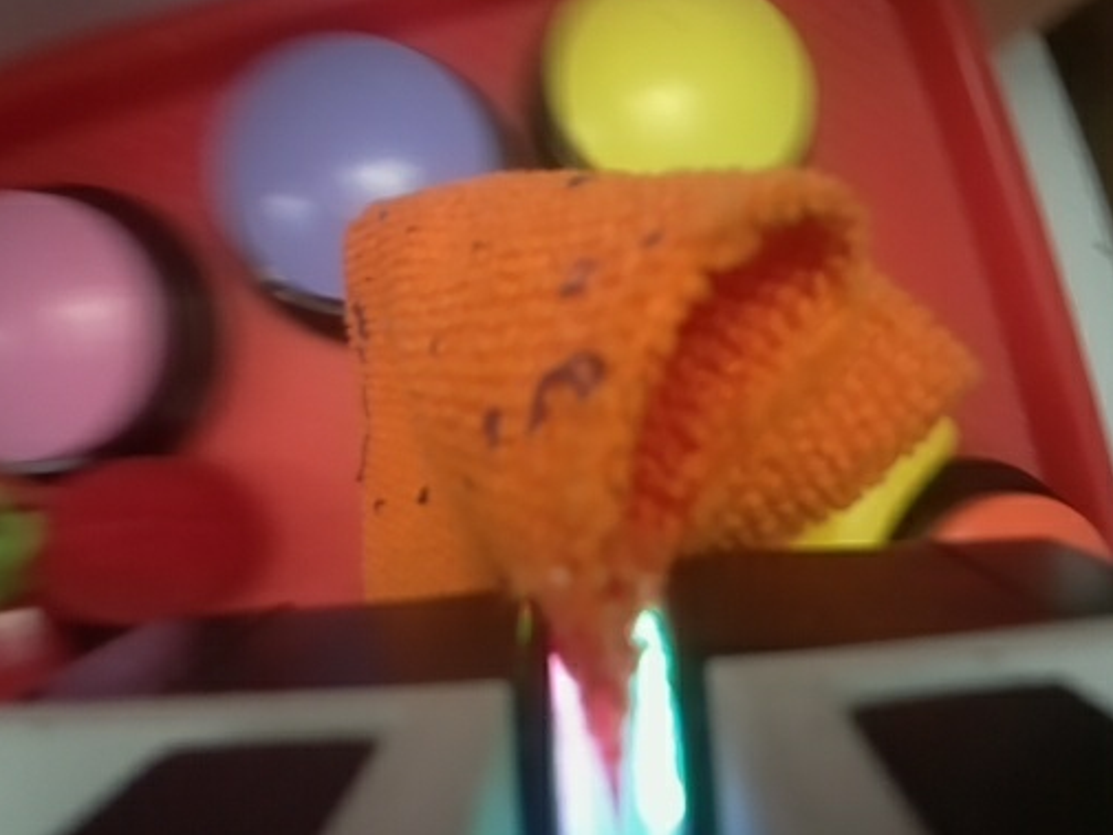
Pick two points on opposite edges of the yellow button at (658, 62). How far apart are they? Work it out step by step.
Real size ≈ 7.5 cm
Edges: (543, 62), (812, 62)
Size in pixels = 812 − 543 = 269 px
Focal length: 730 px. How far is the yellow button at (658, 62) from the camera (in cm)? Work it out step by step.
Distance = focal length × real size ÷ size in pixels = 730 × 7.5 ÷ 269 = 20.4 cm
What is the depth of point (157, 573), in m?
0.180
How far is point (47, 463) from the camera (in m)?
0.174
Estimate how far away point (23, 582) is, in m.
0.165
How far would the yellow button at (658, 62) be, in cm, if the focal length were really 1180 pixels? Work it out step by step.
Distance = focal length × real size ÷ size in pixels = 1180 × 7.5 ÷ 269 = 32.9 cm
